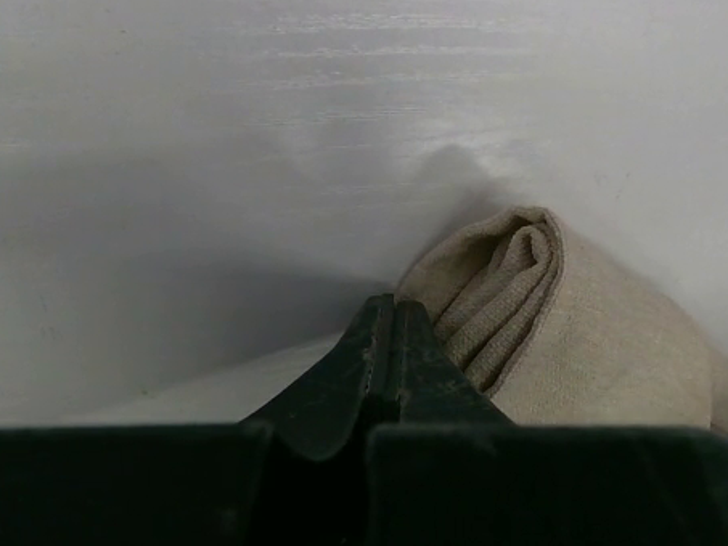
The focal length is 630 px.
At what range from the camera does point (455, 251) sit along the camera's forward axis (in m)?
0.14

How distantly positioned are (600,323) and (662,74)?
0.06 metres

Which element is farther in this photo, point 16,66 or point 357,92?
point 357,92

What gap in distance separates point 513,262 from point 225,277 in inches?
2.49

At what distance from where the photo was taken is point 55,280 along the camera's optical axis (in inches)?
4.69

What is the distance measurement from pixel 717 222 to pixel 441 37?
0.12 meters

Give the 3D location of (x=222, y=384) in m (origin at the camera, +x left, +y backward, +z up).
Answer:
(0.031, -0.145, -0.025)

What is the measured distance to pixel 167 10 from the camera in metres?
0.10

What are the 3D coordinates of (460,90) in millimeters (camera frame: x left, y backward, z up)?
(-20, -129, 38)

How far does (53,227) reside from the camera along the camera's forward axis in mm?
114

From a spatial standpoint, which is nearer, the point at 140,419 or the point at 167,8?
the point at 167,8

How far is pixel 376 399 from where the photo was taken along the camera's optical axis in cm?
8.7

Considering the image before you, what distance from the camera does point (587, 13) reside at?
131mm

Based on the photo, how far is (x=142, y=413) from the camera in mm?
141

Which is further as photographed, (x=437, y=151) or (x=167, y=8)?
(x=437, y=151)

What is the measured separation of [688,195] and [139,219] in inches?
5.74

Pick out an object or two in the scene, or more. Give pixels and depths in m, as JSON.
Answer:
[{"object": "case", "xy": [545, 312], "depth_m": 0.134}]

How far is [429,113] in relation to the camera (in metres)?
0.13
